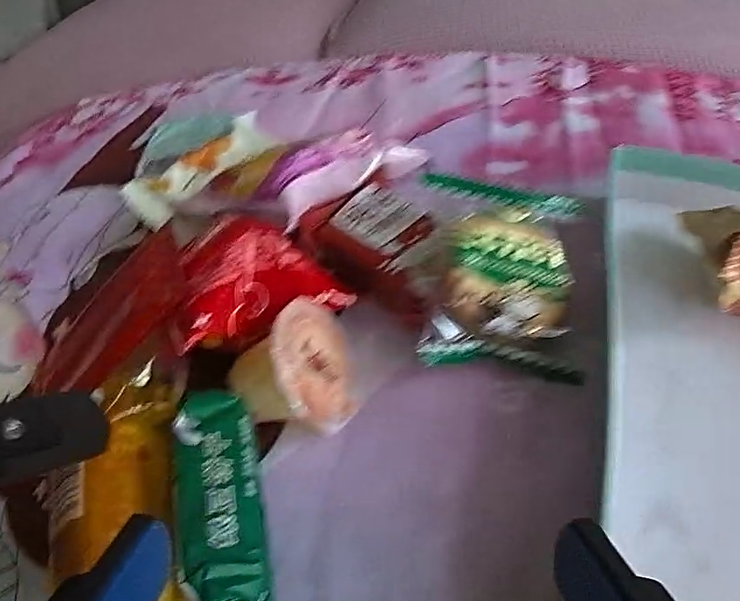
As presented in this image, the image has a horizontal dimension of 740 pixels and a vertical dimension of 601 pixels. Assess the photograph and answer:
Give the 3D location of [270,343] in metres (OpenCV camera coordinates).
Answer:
(-0.033, 0.014, 0.178)

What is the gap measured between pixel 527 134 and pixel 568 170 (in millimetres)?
39

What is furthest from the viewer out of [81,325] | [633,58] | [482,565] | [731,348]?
[633,58]

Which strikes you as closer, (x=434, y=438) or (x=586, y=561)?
(x=586, y=561)

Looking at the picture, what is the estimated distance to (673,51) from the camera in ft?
1.154

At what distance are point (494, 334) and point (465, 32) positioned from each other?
0.334 m

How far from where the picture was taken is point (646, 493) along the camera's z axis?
6.04 inches

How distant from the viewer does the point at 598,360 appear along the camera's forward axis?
0.193m

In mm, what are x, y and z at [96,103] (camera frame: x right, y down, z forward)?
(-259, -198, 448)

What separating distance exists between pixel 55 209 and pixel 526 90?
32.4 cm

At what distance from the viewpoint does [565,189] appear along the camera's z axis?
0.839 ft

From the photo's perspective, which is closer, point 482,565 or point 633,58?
point 482,565

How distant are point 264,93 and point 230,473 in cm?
30.9

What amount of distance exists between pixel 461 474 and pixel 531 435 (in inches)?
1.13

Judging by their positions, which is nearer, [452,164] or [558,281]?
[558,281]

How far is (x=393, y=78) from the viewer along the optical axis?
35.7cm

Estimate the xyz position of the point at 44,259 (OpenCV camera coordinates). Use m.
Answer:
(-0.199, -0.031, 0.288)

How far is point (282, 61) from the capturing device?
1.602 feet

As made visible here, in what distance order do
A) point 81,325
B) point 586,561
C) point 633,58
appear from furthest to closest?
1. point 633,58
2. point 81,325
3. point 586,561

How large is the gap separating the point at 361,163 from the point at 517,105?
12.7 cm

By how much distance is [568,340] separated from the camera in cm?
20.1

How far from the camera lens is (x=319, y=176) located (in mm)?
232

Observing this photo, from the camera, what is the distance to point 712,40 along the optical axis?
1.158 ft
